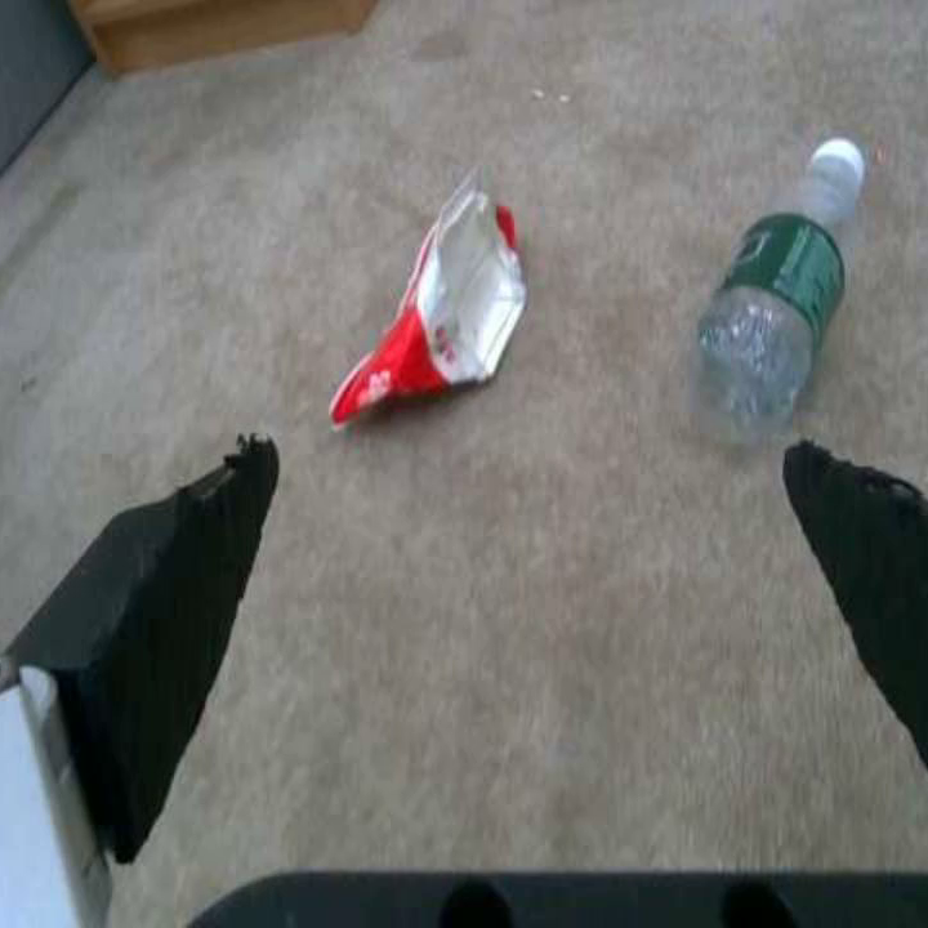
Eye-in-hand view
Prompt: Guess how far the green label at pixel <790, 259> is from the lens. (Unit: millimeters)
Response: 310 millimeters

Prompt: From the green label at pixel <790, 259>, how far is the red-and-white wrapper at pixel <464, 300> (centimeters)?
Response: 18.2 centimeters

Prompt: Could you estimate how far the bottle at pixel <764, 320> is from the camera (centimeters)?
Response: 29.7 centimeters

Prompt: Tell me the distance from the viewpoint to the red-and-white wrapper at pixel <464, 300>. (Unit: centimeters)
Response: 38.9 centimeters

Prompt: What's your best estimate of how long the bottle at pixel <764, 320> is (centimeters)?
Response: 17.5 centimeters

